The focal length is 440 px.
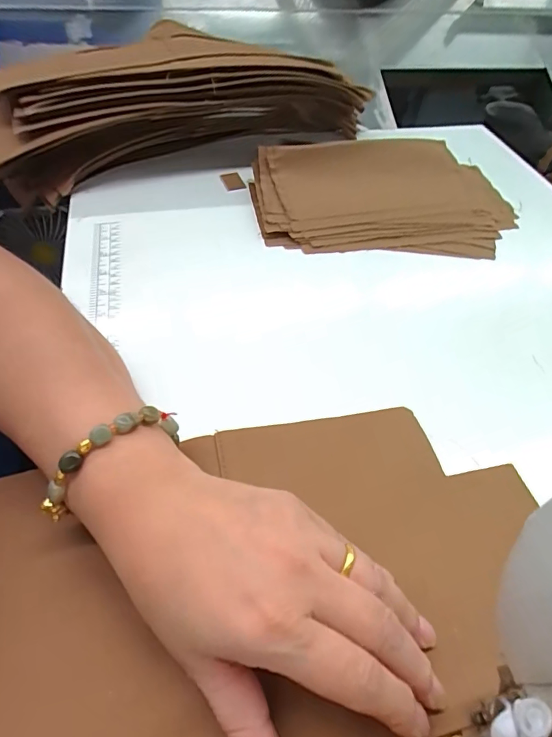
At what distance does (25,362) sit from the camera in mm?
232

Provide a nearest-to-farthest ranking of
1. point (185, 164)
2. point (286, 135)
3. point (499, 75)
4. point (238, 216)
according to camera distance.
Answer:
point (238, 216) < point (185, 164) < point (286, 135) < point (499, 75)

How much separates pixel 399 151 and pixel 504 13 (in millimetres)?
668

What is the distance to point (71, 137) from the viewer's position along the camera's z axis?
424mm

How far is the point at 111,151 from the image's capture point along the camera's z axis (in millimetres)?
441

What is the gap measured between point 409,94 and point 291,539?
0.935 meters

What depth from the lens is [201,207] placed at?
17.39 inches

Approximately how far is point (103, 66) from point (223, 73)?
0.112m

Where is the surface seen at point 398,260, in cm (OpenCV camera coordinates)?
(11.9, -10.5, 42.7)

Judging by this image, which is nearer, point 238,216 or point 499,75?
point 238,216

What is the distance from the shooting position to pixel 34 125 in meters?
0.402

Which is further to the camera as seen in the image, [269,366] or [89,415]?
[269,366]

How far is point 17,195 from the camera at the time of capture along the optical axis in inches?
18.27

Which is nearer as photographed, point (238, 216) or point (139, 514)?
point (139, 514)

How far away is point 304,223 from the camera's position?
0.418 m

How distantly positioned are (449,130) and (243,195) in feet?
1.078

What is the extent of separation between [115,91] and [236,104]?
4.91 inches

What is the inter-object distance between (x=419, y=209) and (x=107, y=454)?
0.371 metres

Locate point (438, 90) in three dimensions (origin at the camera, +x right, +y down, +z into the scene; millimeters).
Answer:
(317, -541, 858)

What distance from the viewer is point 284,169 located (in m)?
0.450

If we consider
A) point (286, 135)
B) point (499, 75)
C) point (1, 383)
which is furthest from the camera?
point (499, 75)

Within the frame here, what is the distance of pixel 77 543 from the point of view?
0.236 m

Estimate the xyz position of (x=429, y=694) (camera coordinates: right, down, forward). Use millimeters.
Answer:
(66, 140, 190)
